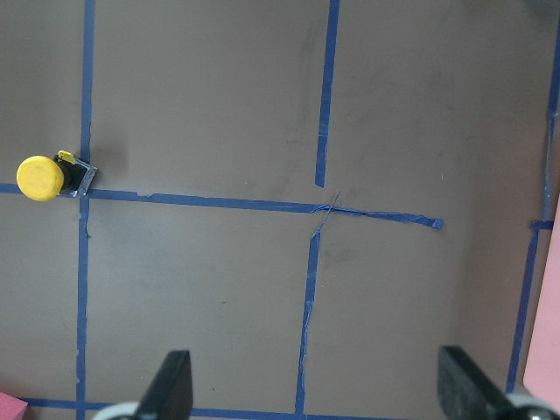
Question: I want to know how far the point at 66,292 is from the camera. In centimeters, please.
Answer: 43.1

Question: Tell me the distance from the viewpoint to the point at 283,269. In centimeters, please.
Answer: 43.2

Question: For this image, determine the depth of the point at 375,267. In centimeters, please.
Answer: 43.4

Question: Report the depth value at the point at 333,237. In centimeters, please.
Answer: 42.9

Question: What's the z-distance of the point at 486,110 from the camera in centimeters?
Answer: 41.6

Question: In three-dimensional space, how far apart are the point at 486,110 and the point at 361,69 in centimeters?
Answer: 13.6

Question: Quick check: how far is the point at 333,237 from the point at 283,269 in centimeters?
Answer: 6.3

